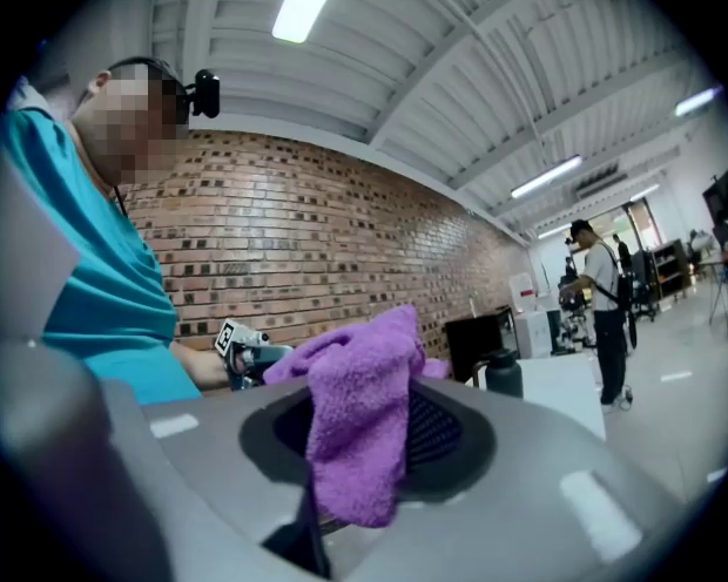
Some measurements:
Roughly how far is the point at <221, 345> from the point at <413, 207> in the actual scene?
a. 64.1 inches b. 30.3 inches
a

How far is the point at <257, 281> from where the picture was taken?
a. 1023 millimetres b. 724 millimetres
b

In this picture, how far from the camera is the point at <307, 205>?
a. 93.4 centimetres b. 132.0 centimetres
a

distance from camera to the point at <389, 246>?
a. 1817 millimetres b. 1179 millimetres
b

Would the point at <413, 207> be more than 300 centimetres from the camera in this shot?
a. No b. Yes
a

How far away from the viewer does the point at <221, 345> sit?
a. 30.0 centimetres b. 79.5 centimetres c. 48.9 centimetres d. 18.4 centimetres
a

